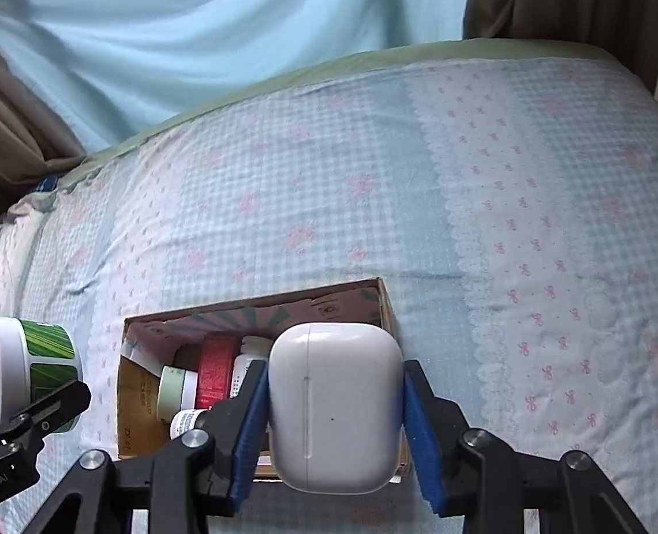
Please tell me the depth of the spot at 338,368 as seen from the camera. Roughly is fine.
10 centimetres

Given the spot at 126,489 and the spot at 313,472, return the one farther from the camera.
The spot at 313,472

The spot at 97,142 is further than the spot at 424,512 by how much? Roughly is fine.
75 centimetres

Depth of the spot at 77,429 from the viewer? Roughly is fine.
45 centimetres

From the camera, how far is the spot at 124,381? Roughly is fine.
35 centimetres

How far is the spot at 126,489 from the spot at 124,381? Roughly is fine.
36 centimetres

